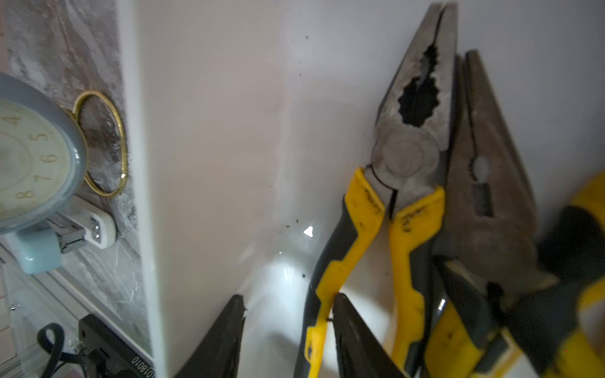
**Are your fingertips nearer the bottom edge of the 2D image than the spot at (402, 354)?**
no

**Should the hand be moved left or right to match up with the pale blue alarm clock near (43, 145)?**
left

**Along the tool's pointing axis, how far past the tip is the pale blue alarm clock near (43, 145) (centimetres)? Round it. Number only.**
6

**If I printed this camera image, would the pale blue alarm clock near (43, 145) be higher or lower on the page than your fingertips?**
higher

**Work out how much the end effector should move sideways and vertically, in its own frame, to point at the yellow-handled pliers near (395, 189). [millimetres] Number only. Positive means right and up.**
+37, +53

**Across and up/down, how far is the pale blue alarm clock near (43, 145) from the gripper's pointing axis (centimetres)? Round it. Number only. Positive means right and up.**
-15, +5

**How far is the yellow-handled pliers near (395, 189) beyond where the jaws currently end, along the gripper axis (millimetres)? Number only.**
6

